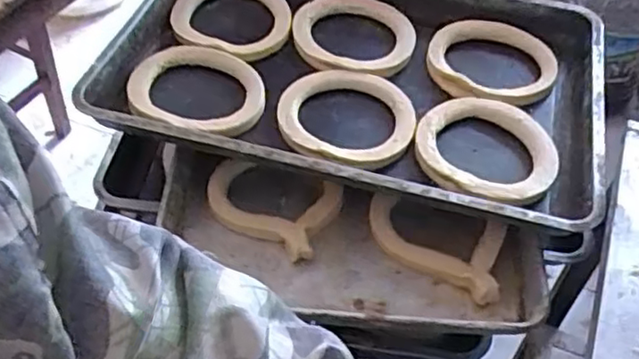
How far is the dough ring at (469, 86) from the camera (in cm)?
97.2
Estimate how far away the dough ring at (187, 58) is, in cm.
88.1
